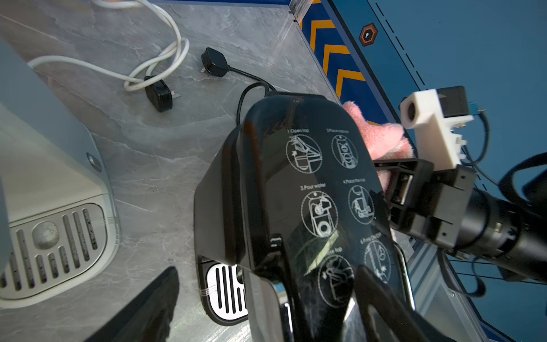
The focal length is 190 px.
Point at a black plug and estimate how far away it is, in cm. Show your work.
Location: (158, 93)
Opposite edges: (150, 101), (171, 91)
Span in pixels = sqrt((171 - 150)^2 + (101 - 91)^2) = 23 px
True span ≈ 3.8 cm
Distance = focal length * true span / span in pixels = 190 * 3.8 / 23 = 31.4 cm
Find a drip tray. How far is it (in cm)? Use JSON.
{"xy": [59, 244], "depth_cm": 21.3}
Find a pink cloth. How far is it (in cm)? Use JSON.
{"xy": [386, 144], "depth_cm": 18.4}
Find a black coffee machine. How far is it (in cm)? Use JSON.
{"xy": [291, 213], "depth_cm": 10.0}
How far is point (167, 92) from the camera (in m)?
0.293
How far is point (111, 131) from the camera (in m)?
0.283
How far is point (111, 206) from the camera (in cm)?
24.5
